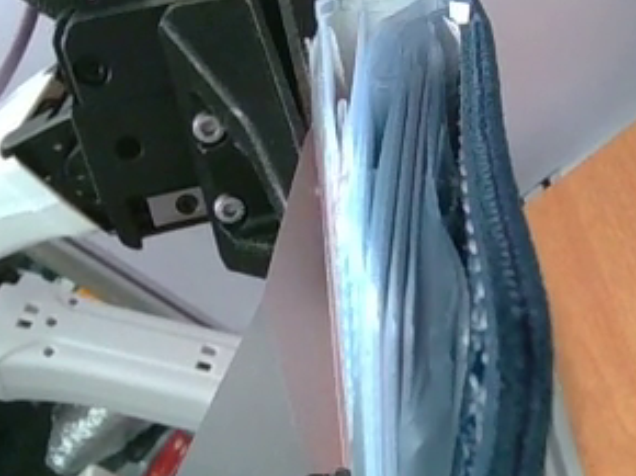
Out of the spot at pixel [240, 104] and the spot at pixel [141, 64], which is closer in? The spot at pixel [240, 104]
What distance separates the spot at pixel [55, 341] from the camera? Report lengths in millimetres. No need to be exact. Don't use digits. Four hundred ninety-seven millimetres
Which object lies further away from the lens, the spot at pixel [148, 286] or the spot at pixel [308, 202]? The spot at pixel [148, 286]
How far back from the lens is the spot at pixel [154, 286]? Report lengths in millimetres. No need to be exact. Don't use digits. Eight hundred seventy-six millimetres
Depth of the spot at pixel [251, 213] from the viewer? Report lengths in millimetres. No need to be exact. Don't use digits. Two hundred six millimetres
